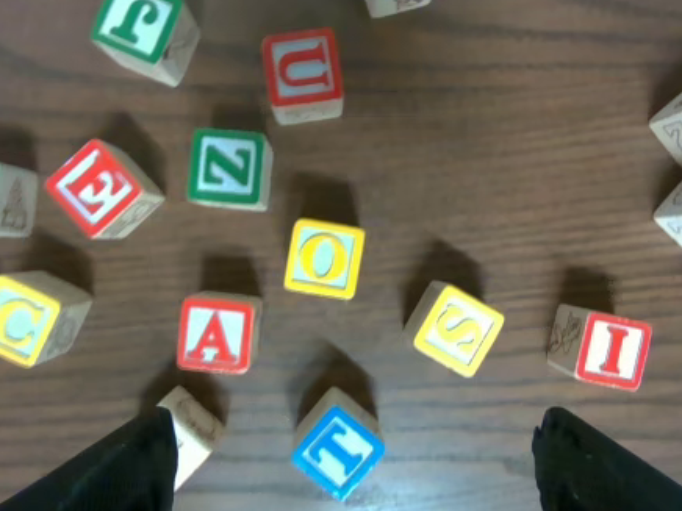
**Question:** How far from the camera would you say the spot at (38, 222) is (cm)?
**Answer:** That's 23.6 cm.

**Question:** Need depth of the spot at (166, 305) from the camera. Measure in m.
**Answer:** Roughly 0.238 m from the viewpoint.

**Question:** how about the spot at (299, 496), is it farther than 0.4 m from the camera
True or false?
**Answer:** false

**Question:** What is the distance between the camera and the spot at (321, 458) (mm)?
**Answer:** Depth: 211 mm.

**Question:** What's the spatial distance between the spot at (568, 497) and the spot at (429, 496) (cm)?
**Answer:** Just about 17.9 cm.

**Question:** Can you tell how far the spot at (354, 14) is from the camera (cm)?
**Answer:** The camera is 23.9 cm from the spot at (354, 14).

